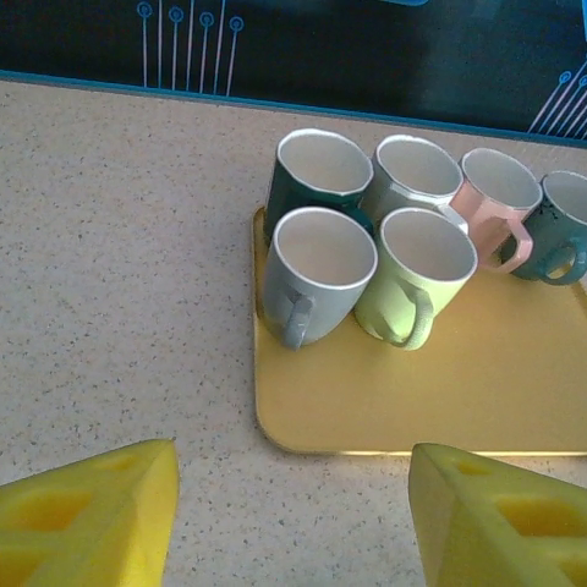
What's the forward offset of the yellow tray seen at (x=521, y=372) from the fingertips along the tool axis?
Roughly 30.5 centimeters ahead of the tips.

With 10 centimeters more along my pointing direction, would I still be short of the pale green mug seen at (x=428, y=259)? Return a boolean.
true

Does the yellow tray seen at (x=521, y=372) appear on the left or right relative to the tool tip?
Should be right.

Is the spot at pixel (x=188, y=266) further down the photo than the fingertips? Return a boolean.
False.

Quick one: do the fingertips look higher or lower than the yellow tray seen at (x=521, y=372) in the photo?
In the photo, the fingertips appear lower than the yellow tray seen at (x=521, y=372).

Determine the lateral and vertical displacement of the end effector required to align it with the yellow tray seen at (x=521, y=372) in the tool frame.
The sideways and vertical offset from the gripper's axis to the yellow tray seen at (x=521, y=372) is 21.8 centimeters right and 20.0 centimeters down.

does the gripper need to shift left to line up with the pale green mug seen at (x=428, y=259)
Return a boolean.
false

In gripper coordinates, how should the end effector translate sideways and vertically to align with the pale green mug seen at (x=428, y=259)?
Move the gripper 11.2 centimeters right and 8.3 centimeters down.

